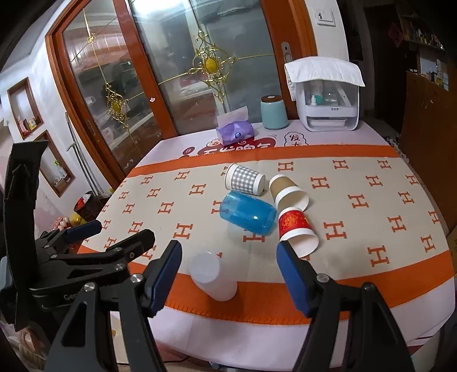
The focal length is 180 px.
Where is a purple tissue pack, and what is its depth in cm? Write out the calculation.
Location: (234, 132)
Opposite edges: (217, 137), (252, 126)
Apparent size = sqrt((252 - 217)^2 + (137 - 126)^2) = 37 px
Actual size: about 14.2 cm
Distance from the camera = focal length * actual size / apparent size = 180 * 14.2 / 37 = 69.1 cm
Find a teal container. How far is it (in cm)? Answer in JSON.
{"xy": [272, 105], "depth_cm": 61.2}
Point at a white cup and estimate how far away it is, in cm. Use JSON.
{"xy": [208, 270], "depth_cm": 22.9}
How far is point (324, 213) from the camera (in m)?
0.344
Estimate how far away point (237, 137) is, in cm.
65.4
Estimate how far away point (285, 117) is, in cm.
65.7
